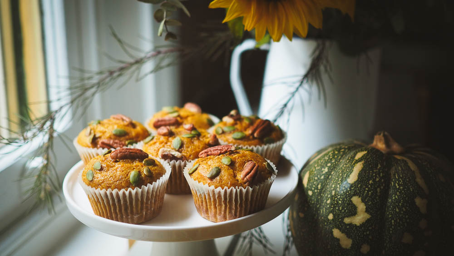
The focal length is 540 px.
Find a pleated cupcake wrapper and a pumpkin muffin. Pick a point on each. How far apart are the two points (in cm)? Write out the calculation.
Pleated cupcake wrapper: pixel (228, 198), depth ≈ 42.9 cm
Pumpkin muffin: pixel (229, 182), depth ≈ 43.1 cm
Offset in the image plane ≈ 1.2 cm
Depth offset = 43.1 − 42.9 = 0.2 cm
Total distance = √(offset in the image plane² + depth offset²) = √(1.2² + 0.2²) = 1.2 cm
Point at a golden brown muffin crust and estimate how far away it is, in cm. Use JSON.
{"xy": [120, 173], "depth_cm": 43.2}
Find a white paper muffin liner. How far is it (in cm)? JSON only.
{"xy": [129, 200], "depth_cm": 42.9}
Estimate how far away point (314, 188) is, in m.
0.483
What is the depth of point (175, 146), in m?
0.487
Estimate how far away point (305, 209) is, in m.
0.485
